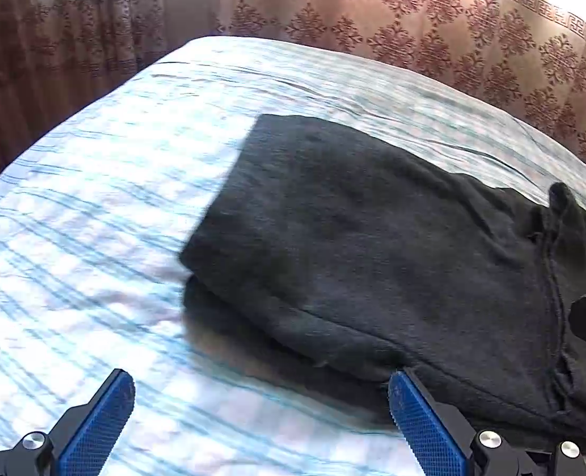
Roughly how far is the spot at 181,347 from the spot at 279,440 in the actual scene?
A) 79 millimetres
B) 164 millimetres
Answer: A) 79 millimetres
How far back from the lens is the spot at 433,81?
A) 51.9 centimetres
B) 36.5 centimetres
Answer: A) 51.9 centimetres
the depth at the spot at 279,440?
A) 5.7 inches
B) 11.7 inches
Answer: A) 5.7 inches
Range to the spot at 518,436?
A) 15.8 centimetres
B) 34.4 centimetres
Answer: A) 15.8 centimetres
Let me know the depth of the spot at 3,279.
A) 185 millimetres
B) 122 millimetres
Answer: A) 185 millimetres
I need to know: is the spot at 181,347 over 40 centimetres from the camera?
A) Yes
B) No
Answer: B) No
